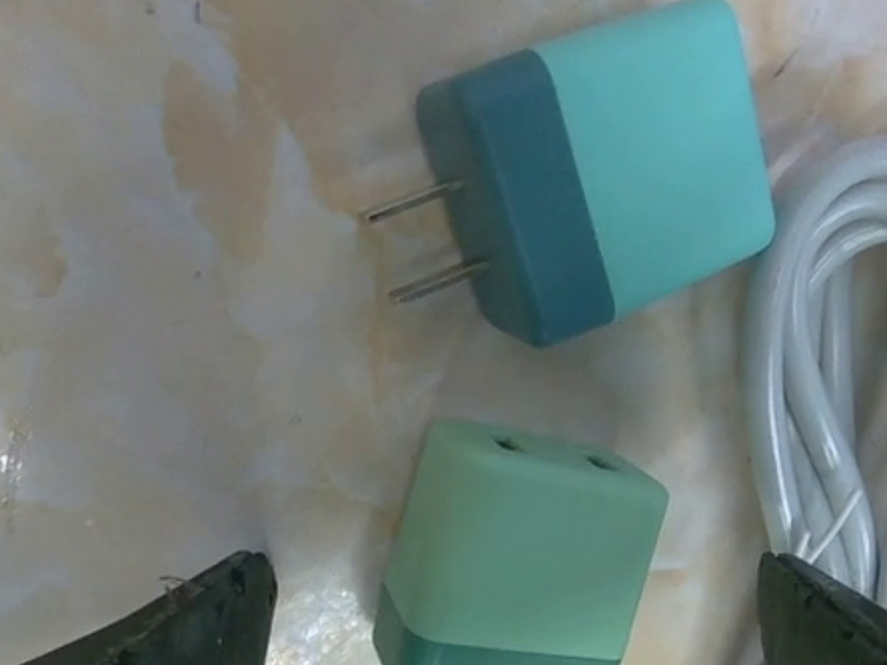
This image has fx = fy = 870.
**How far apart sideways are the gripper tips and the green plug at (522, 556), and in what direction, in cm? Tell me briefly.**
About 0.2 cm to the right, I think.

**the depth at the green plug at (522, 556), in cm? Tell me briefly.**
Looks like 14.0 cm.

